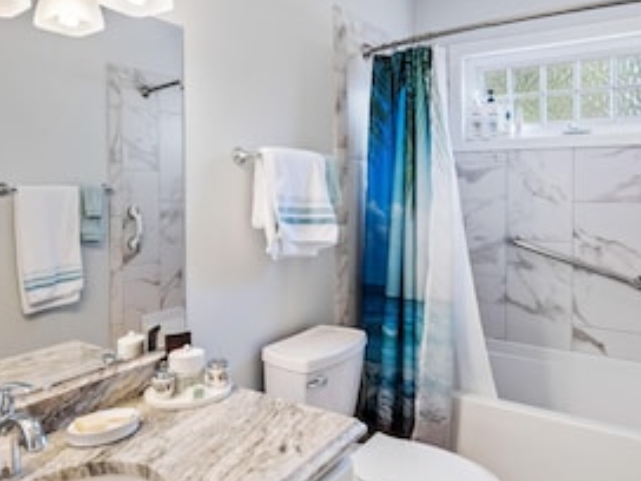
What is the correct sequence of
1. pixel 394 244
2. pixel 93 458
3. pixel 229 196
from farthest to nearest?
1. pixel 394 244
2. pixel 229 196
3. pixel 93 458

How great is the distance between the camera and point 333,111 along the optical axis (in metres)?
2.32

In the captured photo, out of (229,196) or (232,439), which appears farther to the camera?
(229,196)

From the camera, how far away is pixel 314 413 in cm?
124

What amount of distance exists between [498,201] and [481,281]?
17.4 inches

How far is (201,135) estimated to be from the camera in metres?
1.62

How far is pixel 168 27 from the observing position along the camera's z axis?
4.73 ft

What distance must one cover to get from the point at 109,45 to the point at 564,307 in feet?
8.17

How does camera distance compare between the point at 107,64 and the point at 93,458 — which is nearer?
the point at 93,458

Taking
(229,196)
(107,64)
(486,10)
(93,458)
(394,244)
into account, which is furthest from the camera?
(486,10)

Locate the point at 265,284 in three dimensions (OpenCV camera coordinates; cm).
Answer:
(-22, 15, 196)

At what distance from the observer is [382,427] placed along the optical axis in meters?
2.43

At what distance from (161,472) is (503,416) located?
62.4 inches

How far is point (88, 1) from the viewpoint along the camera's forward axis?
3.94ft

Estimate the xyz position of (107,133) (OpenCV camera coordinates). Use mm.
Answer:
(-552, -278, 1287)

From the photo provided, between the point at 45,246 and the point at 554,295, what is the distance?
2486mm

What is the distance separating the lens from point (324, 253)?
91.4 inches

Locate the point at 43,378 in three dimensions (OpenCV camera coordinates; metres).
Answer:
(-0.62, 0.30, 1.16)

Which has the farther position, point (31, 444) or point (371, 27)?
point (371, 27)

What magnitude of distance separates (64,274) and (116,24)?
647mm

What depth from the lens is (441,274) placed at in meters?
2.34

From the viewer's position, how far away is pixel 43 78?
113cm

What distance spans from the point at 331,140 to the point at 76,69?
4.23 feet
